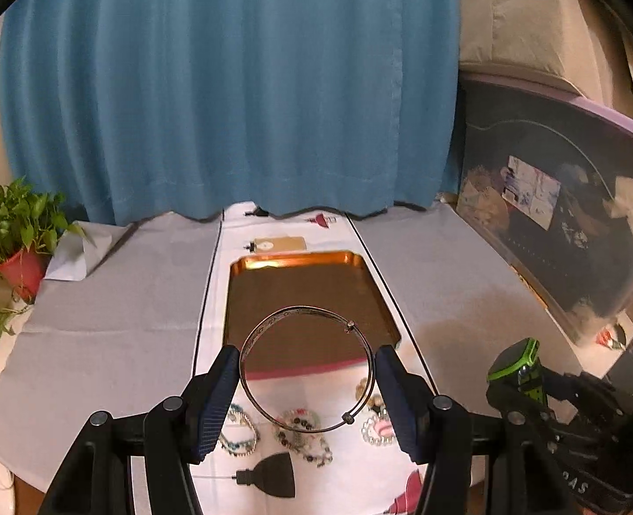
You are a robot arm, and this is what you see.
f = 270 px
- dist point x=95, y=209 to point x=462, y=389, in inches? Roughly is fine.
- approx 35 in
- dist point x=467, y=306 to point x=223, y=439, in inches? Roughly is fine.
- approx 18 in
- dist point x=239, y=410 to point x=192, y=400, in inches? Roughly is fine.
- approx 10 in
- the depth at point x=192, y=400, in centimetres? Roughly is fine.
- Its depth is about 7 cm.
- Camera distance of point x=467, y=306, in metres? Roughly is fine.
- Somewhere near 0.43 m.
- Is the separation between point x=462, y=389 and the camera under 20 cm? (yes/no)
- no
